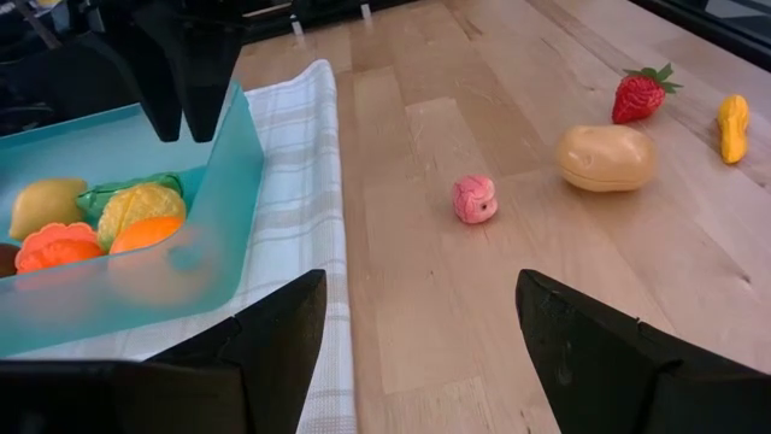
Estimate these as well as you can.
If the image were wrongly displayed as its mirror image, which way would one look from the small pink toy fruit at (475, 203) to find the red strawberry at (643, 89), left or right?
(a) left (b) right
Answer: a
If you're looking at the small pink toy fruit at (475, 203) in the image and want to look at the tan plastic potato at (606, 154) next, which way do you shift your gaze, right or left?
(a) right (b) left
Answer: a
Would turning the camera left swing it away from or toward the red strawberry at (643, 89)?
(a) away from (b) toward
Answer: a
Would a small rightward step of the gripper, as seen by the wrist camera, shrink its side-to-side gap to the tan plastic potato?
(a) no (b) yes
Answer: b
